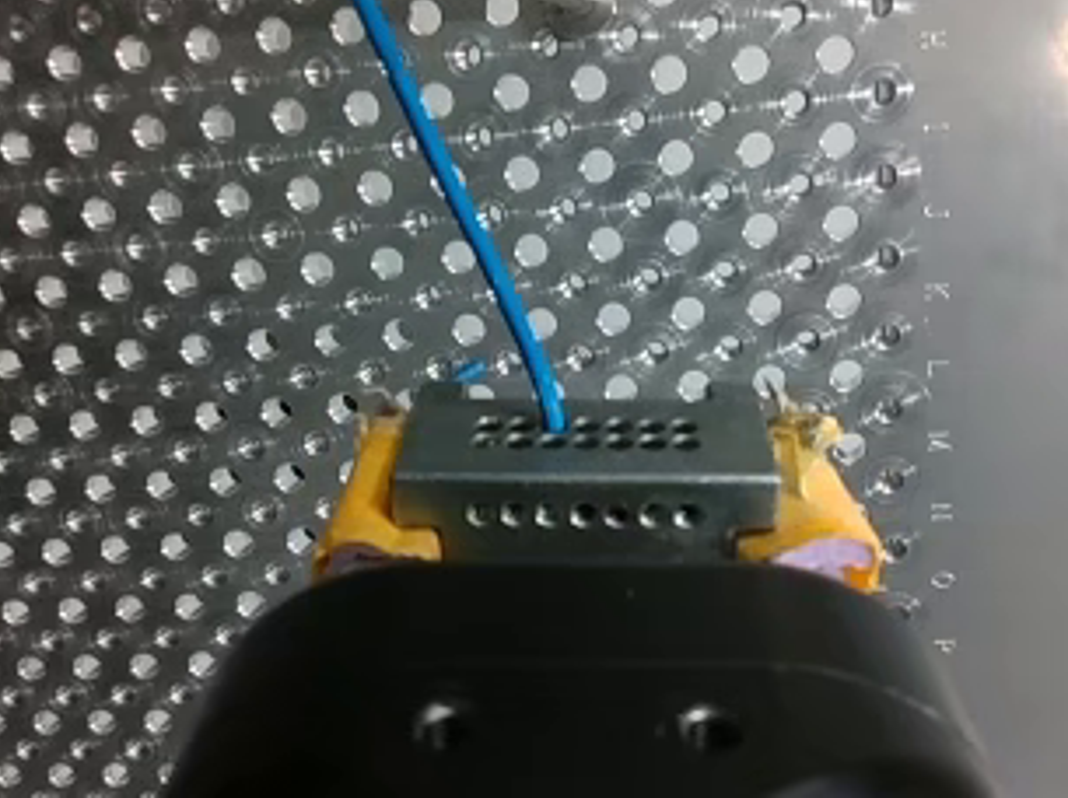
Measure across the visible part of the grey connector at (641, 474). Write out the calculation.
Real size ≈ 4.4 cm
Edge pixels: (397, 471), (779, 476)
Size in pixels = sqrt((779 - 397)^2 + (476 - 471)^2) = 382 px
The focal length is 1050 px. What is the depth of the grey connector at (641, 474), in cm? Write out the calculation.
Depth = focal length * real size / size in pixels = 1050 * 4.4 / 382 = 12.1 cm
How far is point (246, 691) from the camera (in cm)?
7.8
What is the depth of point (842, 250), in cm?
27.1
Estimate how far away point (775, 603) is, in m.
0.084
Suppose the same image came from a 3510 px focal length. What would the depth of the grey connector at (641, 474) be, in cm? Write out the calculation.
Depth = focal length * real size / size in pixels = 3510 * 4.4 / 382 = 40.4 cm
